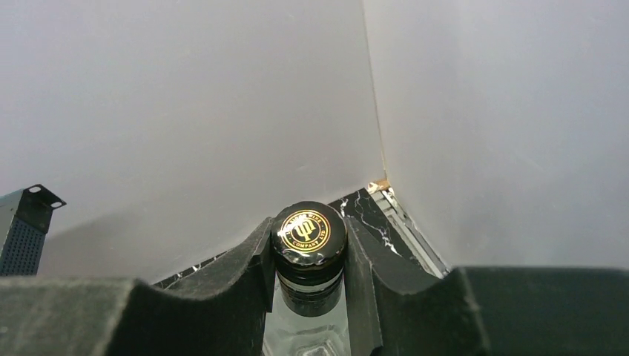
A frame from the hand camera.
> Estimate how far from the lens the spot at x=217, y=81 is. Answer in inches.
18.5 in
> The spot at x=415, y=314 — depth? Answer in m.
0.048 m
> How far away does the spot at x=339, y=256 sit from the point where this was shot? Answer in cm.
11.9 cm
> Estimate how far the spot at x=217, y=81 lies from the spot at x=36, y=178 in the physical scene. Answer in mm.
294 mm
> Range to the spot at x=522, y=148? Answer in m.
0.260 m
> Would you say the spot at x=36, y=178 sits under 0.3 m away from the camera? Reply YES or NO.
NO
